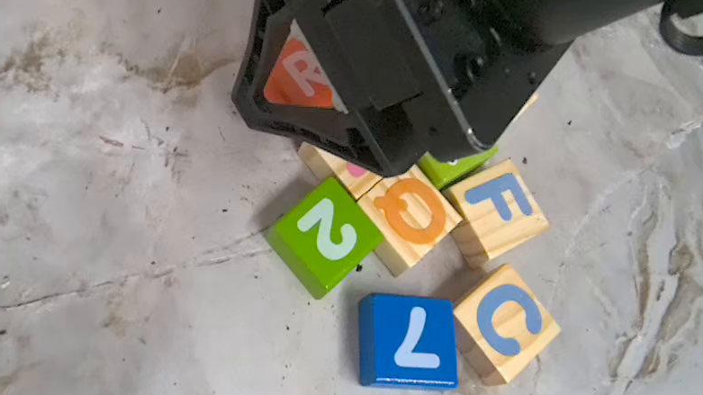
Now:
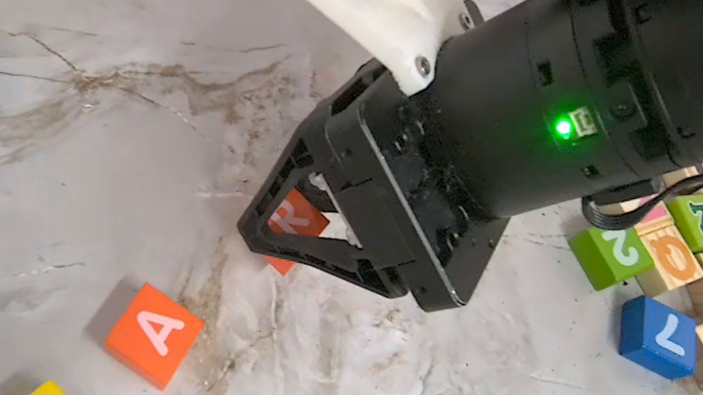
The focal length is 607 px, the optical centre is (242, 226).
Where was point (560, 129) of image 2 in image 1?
moved
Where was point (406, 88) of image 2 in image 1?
moved
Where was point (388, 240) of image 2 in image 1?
moved
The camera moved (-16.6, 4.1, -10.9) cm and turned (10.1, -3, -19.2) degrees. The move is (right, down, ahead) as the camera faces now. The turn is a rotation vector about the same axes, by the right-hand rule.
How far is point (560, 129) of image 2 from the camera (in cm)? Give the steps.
In image 1: it moved, so can't triangulate
Depth ≈ 15.8 cm
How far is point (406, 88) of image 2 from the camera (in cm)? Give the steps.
In image 1: it moved, so can't triangulate
Depth ≈ 17.9 cm
